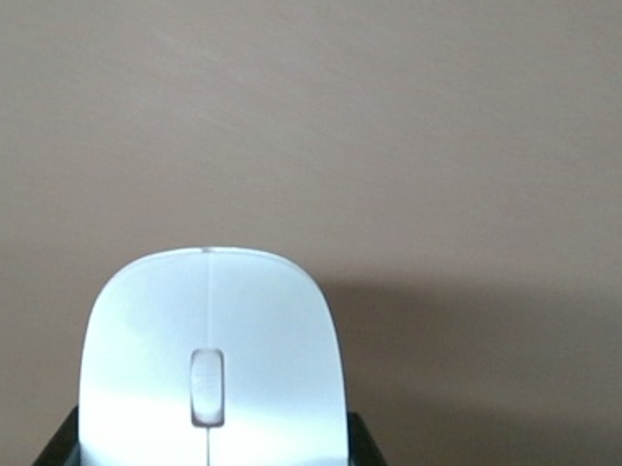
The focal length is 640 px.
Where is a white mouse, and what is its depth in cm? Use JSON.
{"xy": [213, 414], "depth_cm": 13.8}
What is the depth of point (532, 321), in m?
0.243
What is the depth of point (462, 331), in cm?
24.6
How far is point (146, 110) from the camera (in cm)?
25.6
